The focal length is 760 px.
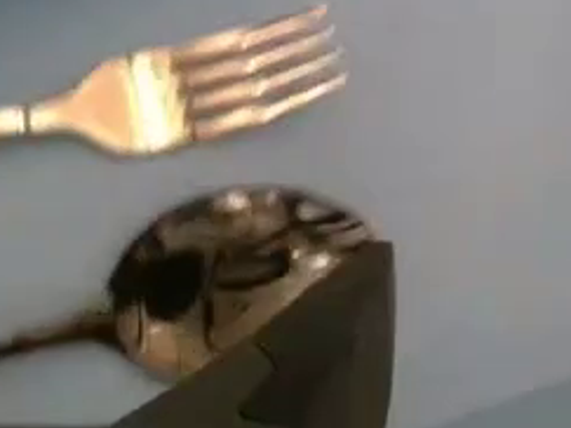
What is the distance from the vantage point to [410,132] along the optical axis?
178 millimetres

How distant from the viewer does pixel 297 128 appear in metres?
0.174

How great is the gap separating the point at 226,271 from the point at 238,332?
0.041 feet

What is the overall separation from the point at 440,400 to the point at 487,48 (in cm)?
8.6

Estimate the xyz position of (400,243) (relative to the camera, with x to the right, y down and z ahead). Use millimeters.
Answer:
(27, 7, 174)

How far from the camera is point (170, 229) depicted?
16.3 centimetres

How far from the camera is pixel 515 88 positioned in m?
0.184

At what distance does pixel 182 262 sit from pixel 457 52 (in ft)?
0.271

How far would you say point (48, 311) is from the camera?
0.530 feet

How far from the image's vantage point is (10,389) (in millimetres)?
159

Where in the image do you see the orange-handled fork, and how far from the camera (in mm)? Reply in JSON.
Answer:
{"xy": [142, 99], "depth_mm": 167}

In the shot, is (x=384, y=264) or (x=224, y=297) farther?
(x=224, y=297)

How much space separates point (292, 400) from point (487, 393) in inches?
4.71

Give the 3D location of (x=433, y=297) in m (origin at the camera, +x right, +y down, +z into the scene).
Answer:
(0.034, 0.019, 0.173)

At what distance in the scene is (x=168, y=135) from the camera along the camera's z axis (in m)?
0.166

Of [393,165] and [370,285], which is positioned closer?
[370,285]

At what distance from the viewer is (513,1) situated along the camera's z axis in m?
0.188

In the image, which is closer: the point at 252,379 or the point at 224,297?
the point at 252,379
